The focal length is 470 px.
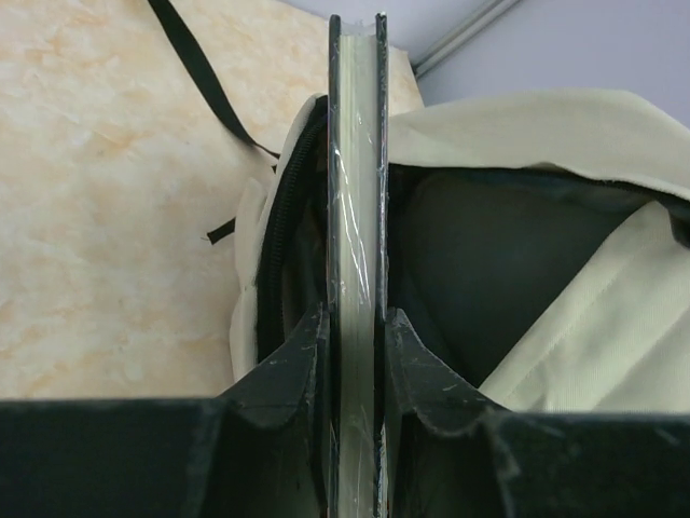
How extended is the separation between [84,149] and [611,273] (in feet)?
1.355

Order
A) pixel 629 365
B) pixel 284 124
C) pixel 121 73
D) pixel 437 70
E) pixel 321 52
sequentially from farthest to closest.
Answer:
pixel 437 70 → pixel 321 52 → pixel 284 124 → pixel 121 73 → pixel 629 365

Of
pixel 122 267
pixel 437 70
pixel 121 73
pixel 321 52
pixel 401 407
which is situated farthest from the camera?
pixel 437 70

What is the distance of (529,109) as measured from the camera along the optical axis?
0.900ft

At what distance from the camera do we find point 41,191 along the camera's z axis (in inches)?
14.66

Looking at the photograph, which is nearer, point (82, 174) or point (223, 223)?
point (82, 174)

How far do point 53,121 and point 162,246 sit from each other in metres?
0.135

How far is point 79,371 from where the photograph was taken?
34.9cm

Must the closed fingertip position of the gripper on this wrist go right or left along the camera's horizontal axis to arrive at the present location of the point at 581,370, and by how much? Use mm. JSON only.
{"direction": "right", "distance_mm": 121}

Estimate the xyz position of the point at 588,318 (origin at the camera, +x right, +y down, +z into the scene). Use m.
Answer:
(0.128, 0.031, 0.240)

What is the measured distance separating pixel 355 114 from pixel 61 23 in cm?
43.5

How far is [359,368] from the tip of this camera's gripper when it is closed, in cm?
2.3

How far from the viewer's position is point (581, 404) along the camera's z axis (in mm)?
242

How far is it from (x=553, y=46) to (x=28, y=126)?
718 mm

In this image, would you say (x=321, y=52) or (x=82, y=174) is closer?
(x=82, y=174)

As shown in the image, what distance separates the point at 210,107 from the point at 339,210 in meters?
0.433

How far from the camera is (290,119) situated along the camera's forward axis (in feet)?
1.925

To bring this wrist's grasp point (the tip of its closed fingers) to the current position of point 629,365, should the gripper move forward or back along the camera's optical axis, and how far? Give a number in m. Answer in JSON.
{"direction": "forward", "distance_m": 0.085}

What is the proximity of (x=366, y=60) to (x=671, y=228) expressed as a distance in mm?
182

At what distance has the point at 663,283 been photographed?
0.226m

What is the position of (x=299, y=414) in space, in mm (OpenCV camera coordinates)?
(-7, 22, 67)

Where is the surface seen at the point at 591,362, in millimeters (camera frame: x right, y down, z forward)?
(129, 54, 240)

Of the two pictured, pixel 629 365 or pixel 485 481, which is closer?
pixel 485 481

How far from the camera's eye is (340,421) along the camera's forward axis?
12.9 cm

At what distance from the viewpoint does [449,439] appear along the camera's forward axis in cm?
4.3

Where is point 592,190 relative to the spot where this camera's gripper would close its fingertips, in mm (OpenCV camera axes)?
(134, -58, 106)

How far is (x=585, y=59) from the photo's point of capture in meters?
0.691
